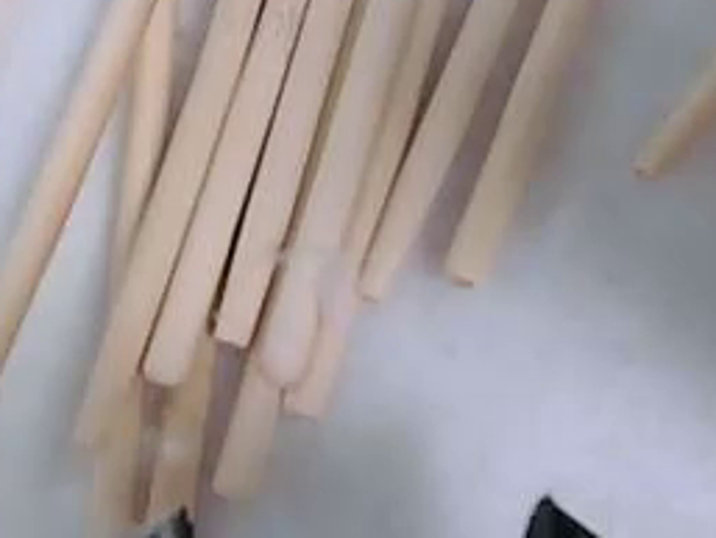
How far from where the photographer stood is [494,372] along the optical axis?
16.1 cm

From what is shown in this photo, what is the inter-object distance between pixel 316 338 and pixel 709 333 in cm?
4.9

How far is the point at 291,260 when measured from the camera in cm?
16.7

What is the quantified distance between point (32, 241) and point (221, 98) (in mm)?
34

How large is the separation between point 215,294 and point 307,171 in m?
0.021

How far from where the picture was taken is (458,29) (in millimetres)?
174

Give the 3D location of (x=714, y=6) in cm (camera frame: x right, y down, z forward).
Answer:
(4.5, -3.3, 16.5)

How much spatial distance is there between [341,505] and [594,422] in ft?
0.111

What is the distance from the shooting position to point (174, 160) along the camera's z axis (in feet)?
0.562

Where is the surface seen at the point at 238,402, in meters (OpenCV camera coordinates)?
(-0.016, 0.018, 0.167)

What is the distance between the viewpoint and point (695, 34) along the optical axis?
0.165 meters

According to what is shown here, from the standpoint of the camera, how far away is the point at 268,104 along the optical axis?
172 millimetres

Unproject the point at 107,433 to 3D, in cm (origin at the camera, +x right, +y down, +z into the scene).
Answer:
(-3.4, 2.2, 16.9)

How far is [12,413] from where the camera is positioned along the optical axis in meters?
0.174

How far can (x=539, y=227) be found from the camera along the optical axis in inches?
6.47

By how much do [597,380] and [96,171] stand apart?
2.98 inches

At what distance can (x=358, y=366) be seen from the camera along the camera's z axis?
165 millimetres
